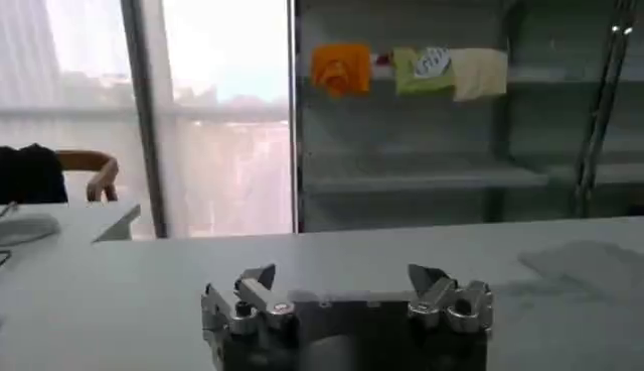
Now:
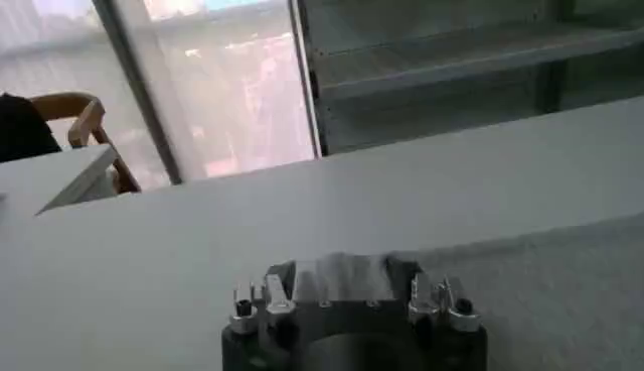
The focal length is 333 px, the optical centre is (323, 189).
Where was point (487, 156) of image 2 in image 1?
[397, 247]
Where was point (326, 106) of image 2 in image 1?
[308, 195]
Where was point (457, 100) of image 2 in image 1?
[418, 206]
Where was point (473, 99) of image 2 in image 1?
[431, 207]
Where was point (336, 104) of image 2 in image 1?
[316, 197]
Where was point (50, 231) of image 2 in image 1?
[103, 254]
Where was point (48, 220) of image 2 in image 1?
[100, 247]
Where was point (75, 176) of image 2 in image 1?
[114, 221]
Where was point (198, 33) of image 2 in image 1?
[212, 120]
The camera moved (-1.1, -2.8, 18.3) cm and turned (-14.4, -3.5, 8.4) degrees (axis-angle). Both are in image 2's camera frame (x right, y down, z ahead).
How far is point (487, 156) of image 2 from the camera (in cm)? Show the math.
Same point in image 1: (397, 247)
Lens distortion: small
Corrected for the turn = (397, 247) rotated by (14.4, 3.5, -8.4) degrees = (420, 150)
Shift in x = 420 - 487 = -67 px
Pixels from centre = 420 - 323 = 97 px
Depth = (focal length * move right - pixels from centre * move ahead) / shift = (333 * (-1.1) - 97 * 18.3) / (-67) = (-366.3 - 1775.1) / (-67) = -2141.4 / (-67) = 32.0 cm
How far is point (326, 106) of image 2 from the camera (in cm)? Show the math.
Same point in image 1: (308, 195)
Lens distortion: small
Corrected for the turn = (308, 195) rotated by (14.4, 3.5, -8.4) degrees = (323, 111)
Shift in y = 111 - 106 = 5 px, too small to triangulate
Depth by eye: about 126.3 cm
